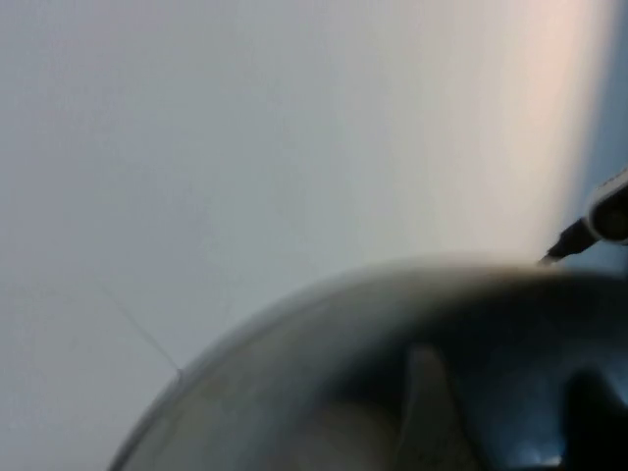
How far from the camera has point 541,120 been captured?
27.82 inches

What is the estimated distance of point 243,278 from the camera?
455 mm

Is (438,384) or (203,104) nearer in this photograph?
(438,384)

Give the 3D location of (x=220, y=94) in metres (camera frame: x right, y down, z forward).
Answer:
(-0.060, -0.100, 0.398)

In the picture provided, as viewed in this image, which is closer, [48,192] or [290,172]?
[48,192]

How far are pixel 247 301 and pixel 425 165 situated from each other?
9.18 inches

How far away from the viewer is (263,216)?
0.454 meters

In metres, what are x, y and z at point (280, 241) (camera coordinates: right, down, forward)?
(-0.024, -0.001, 0.472)

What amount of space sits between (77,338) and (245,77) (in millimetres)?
204

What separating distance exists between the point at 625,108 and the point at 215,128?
27.36 inches

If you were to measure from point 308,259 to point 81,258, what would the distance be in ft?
0.648

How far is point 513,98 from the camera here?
65.6 cm

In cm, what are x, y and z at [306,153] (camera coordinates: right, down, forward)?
(-0.3, -7.2, 47.0)

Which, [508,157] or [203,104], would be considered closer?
[203,104]

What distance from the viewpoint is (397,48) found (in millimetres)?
513

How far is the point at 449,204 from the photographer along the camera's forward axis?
0.624 meters

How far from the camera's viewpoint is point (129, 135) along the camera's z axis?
0.356 meters

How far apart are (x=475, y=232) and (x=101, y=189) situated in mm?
444

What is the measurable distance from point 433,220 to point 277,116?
0.238 meters

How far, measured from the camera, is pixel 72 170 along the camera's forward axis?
0.335 metres

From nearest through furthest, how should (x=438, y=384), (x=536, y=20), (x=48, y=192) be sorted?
(x=438, y=384) → (x=48, y=192) → (x=536, y=20)

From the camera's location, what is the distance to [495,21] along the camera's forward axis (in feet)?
1.964

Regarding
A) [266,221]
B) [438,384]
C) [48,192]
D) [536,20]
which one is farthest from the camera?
[536,20]
